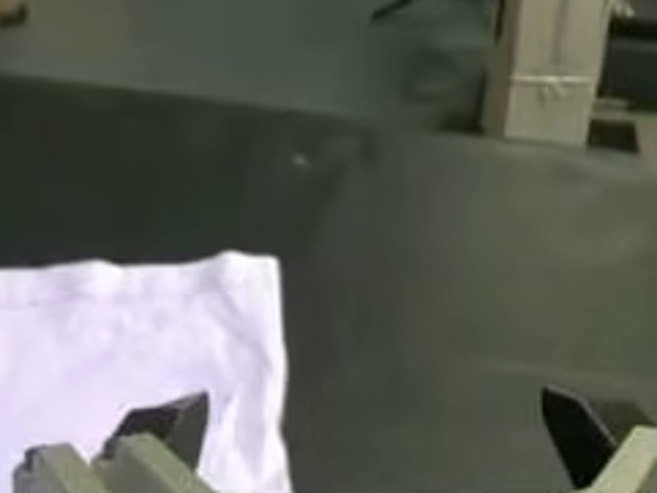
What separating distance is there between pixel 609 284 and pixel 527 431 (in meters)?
0.09

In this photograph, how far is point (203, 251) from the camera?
14.70 inches

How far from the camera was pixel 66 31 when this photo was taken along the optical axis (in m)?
2.23

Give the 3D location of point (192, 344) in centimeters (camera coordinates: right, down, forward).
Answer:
(-5.0, 3.6, 33.3)

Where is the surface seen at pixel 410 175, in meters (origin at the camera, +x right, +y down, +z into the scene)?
(0.038, -0.033, 0.414)

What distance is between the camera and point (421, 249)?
376 mm

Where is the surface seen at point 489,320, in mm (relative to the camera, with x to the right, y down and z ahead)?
(62, 28, 346)

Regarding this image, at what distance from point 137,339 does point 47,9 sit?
2.19 meters

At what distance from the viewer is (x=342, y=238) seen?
0.38 meters

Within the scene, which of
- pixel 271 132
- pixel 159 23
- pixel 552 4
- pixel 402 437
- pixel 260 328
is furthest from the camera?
pixel 159 23

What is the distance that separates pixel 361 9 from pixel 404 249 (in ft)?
6.75

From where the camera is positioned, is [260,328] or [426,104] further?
[426,104]

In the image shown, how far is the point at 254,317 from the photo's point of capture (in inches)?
13.61

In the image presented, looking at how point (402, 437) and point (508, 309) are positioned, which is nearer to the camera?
point (402, 437)

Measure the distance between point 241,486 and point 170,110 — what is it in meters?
0.23

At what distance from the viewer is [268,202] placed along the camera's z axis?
0.40m

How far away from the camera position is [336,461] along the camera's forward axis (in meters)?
0.30

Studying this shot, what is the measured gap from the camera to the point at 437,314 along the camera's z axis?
0.35m

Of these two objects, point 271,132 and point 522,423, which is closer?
point 522,423

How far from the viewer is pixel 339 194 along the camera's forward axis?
15.86 inches

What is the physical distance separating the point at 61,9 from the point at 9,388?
219.3cm

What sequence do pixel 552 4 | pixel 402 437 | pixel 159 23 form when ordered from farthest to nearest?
pixel 159 23
pixel 552 4
pixel 402 437

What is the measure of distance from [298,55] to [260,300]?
72.76 inches
